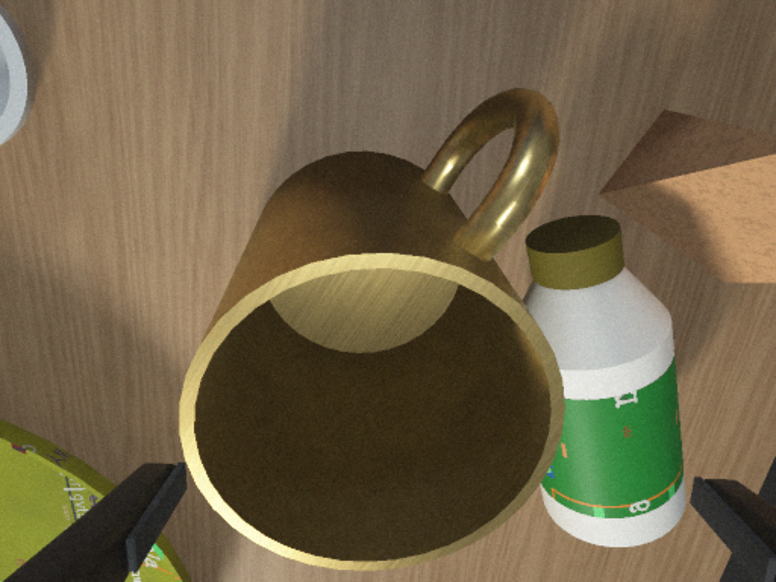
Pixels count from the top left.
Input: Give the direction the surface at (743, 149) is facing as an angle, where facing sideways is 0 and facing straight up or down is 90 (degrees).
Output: 0°
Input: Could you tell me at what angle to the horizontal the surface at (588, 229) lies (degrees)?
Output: 90°
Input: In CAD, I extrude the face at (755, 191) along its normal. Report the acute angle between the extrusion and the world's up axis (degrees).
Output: 64°
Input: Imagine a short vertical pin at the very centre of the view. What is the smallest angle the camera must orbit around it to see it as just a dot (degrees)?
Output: 24°
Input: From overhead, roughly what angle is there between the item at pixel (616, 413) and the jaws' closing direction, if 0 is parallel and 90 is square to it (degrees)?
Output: 73°
